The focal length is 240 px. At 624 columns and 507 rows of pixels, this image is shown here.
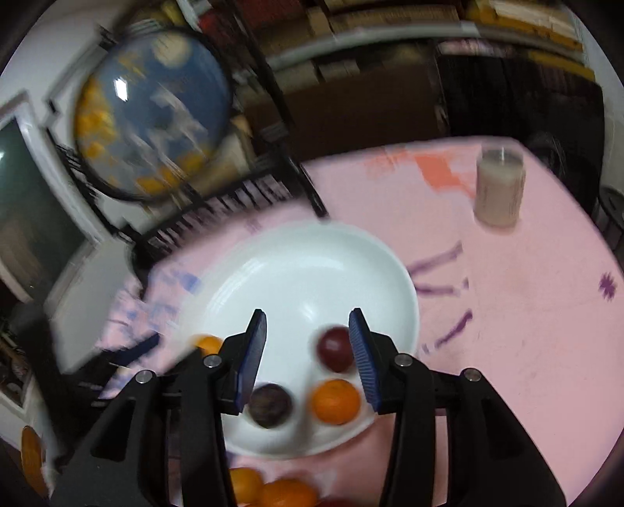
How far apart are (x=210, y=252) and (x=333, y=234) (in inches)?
9.24

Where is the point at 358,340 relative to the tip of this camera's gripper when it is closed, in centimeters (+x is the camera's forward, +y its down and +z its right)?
(-3.7, -0.1, 1.9)

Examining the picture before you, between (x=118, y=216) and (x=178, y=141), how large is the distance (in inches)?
43.19

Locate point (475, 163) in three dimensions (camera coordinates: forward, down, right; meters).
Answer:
(0.323, -0.158, 0.291)

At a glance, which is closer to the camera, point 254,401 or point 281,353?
point 254,401

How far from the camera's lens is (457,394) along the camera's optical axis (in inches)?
2.25

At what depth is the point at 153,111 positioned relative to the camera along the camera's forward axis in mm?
261

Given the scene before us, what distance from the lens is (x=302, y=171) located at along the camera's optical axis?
1.155 feet

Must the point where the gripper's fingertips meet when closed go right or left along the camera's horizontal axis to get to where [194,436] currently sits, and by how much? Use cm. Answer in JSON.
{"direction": "left", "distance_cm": 3.0}

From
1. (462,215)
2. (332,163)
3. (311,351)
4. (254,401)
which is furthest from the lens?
(332,163)

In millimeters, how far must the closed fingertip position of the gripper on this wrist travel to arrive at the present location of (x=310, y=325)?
111

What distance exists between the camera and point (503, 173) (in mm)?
181

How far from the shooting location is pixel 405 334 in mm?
173

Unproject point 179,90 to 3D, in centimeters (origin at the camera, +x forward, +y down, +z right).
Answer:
(25.5, -24.4, -19.2)

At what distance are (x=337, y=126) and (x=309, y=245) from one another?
0.832 meters

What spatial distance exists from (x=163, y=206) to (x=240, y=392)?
1556 millimetres

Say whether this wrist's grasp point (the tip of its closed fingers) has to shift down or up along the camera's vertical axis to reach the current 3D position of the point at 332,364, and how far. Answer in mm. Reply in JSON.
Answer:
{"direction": "down", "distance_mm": 49}

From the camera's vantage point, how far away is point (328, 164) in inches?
18.66

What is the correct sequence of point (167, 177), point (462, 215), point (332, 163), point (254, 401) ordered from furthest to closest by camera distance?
1. point (332, 163)
2. point (167, 177)
3. point (462, 215)
4. point (254, 401)

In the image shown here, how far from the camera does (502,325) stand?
159mm

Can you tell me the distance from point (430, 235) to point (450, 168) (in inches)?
6.78

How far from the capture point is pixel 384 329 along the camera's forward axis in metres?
0.199

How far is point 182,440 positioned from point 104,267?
1381mm

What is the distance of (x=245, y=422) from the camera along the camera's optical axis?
174 millimetres

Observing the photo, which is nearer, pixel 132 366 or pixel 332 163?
pixel 132 366

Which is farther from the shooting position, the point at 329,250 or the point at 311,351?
the point at 329,250

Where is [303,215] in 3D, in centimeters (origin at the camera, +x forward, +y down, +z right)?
(38.1, -6.2, -0.8)
